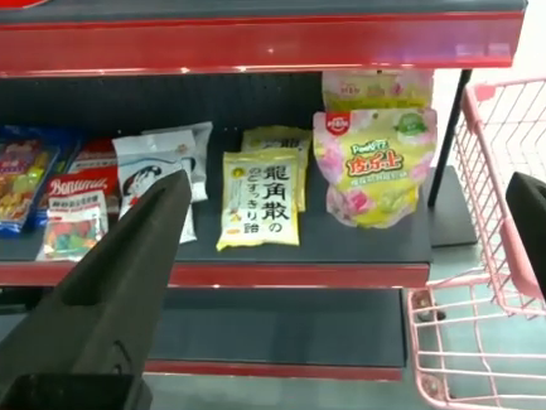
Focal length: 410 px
> Less than 40 centimetres between the lens and the point at column 194, row 80? Yes or no?
no
> Less than 40 centimetres between the lens and the point at column 381, row 279? Yes or no?
no
> Less than 90 centimetres between the lens and the point at column 363, row 280? Yes or no?
yes
> Less than 10 centimetres between the lens and the point at column 100, row 15? Yes or no?
no
> Less than 200 centimetres between the lens and the point at column 497, row 331? Yes or no?
yes
